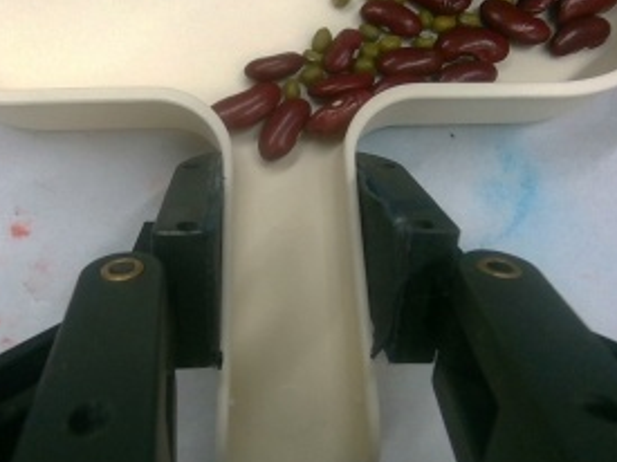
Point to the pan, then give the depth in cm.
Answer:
[297,241], 10.5 cm

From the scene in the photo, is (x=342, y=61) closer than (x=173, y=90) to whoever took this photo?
No

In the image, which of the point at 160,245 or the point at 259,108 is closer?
the point at 160,245

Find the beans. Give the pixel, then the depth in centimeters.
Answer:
(391,16), 11.2 centimeters

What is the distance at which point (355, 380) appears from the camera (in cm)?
9.7

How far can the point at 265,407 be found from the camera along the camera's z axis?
0.309 feet

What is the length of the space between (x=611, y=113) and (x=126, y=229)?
117mm

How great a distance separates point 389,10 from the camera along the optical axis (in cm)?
11.2

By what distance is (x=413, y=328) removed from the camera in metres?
0.07

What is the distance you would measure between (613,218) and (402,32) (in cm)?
6.3

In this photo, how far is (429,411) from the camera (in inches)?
4.03

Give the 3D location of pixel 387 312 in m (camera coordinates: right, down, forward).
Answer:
(0.012, 0.013, 0.078)

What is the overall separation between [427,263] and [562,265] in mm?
57

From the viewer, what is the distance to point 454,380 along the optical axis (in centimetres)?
7.1

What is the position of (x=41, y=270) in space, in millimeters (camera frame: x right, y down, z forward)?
(-60, 9, 104)

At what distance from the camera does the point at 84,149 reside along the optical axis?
0.366 ft

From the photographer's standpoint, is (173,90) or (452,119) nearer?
(173,90)

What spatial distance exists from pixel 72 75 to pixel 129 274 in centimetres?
6.8

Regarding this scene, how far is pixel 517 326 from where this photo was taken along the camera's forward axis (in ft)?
0.19
